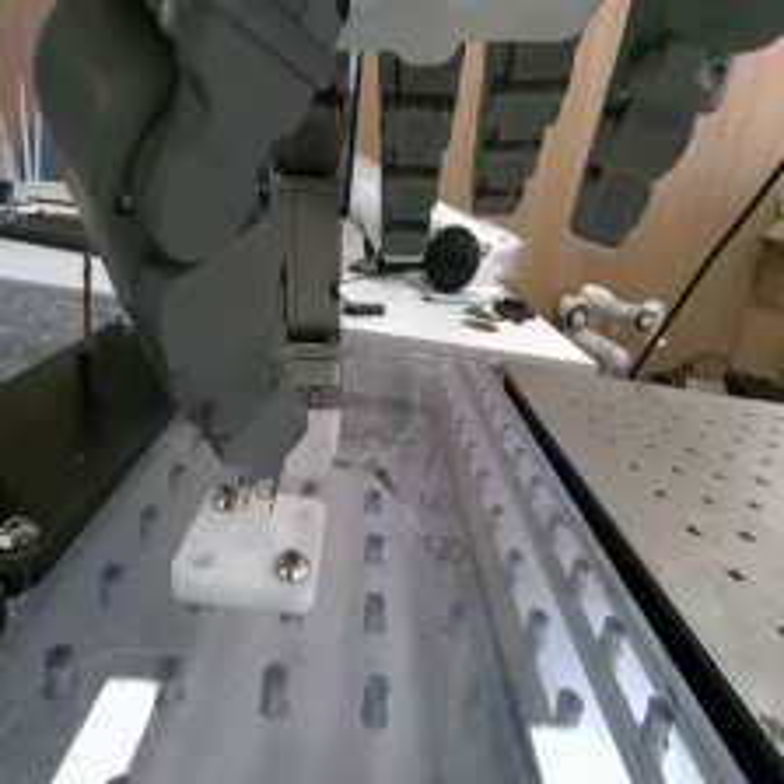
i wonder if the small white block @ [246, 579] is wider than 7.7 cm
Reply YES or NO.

NO

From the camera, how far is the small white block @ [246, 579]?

The depth is 12.9 cm.

